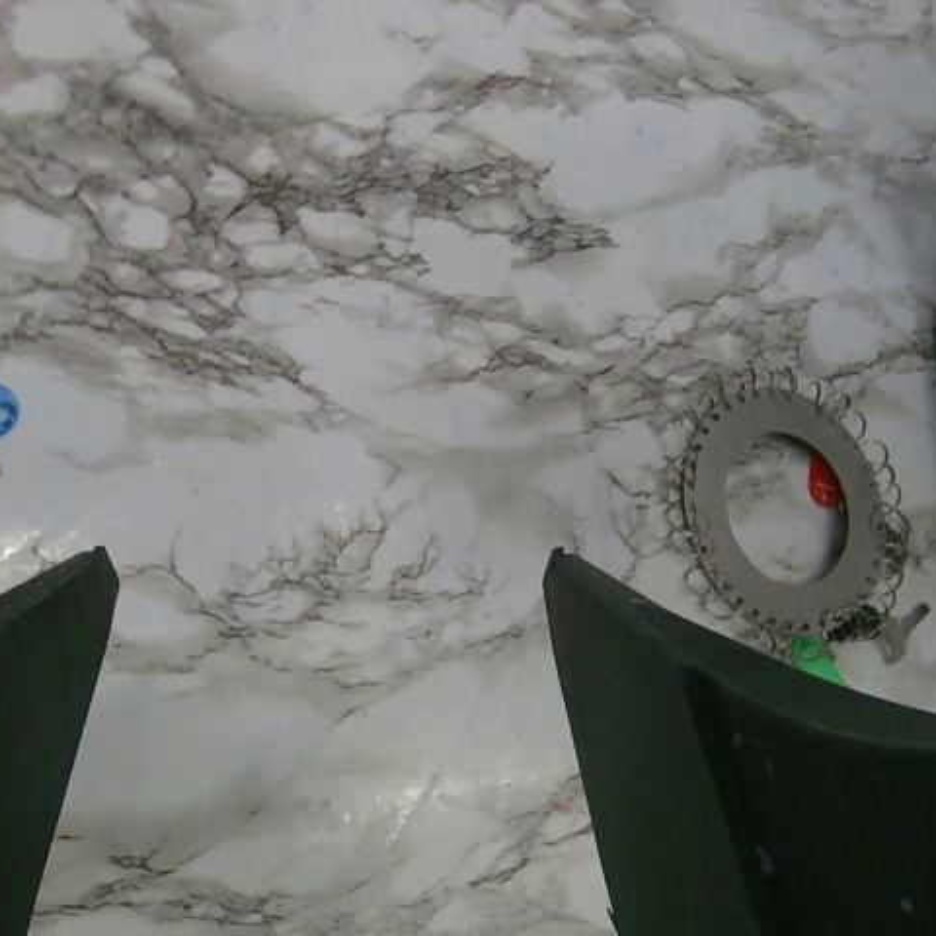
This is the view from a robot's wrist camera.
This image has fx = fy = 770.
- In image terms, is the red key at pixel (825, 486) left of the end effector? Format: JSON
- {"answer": false}
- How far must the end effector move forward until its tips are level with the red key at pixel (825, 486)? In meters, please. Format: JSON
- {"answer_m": 0.199}
